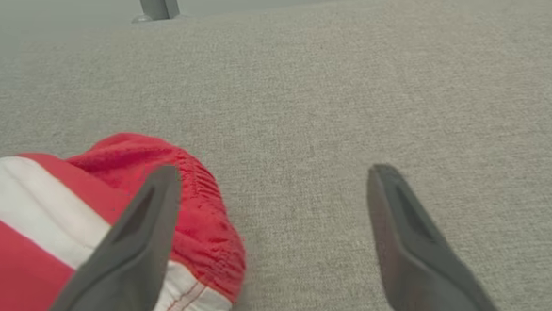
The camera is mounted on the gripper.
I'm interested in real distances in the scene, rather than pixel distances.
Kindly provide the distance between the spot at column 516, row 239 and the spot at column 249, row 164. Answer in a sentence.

The straight-line distance between the spot at column 516, row 239 and the spot at column 249, row 164 is 0.129 m.

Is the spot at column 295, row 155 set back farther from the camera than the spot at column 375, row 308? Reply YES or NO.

YES

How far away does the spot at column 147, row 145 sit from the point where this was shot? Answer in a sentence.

The distance between the lens and the spot at column 147, row 145 is 0.193 m.

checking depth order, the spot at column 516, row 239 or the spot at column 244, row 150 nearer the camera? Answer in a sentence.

In this photo, of the spot at column 516, row 239 and the spot at column 244, row 150, the one closer to the camera is the spot at column 516, row 239.

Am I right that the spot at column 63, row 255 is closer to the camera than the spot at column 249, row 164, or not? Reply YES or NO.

YES

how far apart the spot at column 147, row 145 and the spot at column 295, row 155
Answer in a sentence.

As the crow flies, the spot at column 147, row 145 to the spot at column 295, row 155 is 0.084 m.

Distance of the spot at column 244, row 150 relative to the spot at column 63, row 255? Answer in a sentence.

The distance from the spot at column 63, row 255 to the spot at column 244, row 150 is 0.122 m.

